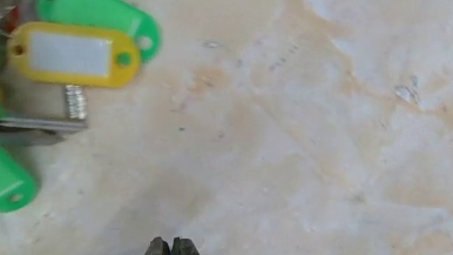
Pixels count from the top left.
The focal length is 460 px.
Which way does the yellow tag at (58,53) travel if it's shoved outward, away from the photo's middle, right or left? Left
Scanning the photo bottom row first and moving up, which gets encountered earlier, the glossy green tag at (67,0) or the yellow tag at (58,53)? The yellow tag
